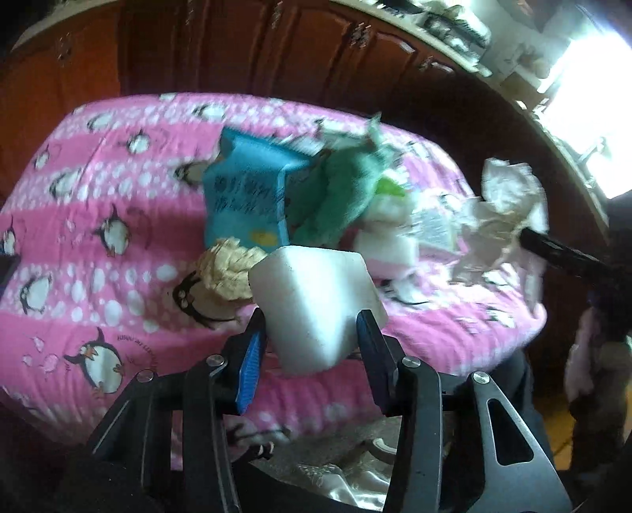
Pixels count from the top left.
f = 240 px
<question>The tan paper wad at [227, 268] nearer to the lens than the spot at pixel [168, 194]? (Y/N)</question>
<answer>Y.</answer>
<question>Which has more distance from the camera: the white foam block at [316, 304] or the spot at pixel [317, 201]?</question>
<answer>spot at pixel [317, 201]</answer>
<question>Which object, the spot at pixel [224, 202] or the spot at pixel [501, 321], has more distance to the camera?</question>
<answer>spot at pixel [501, 321]</answer>
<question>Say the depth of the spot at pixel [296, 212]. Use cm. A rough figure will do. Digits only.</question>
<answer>23</answer>
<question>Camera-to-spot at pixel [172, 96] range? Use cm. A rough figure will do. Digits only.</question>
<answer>29</answer>
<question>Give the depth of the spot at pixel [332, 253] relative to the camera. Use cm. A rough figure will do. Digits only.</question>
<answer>13</answer>
